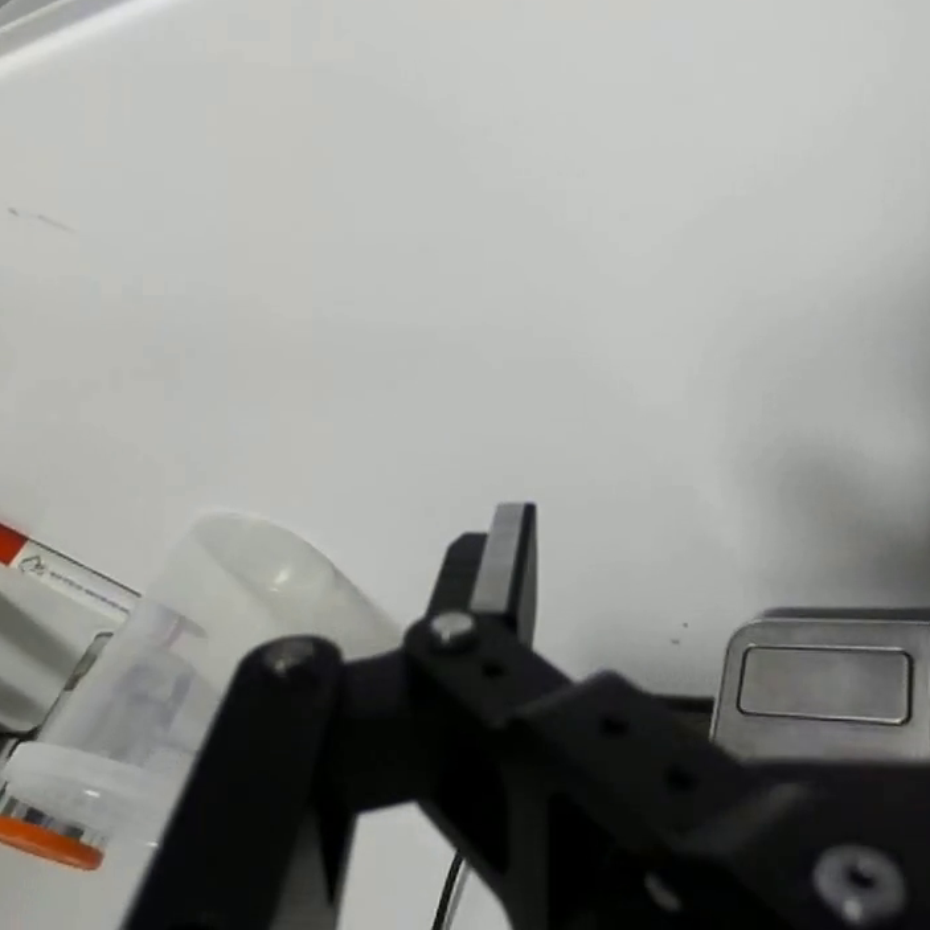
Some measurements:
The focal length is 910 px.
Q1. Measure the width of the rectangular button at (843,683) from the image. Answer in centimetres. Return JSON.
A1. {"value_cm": 2.6}

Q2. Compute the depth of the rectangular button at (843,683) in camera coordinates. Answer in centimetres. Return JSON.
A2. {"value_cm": 32.0}

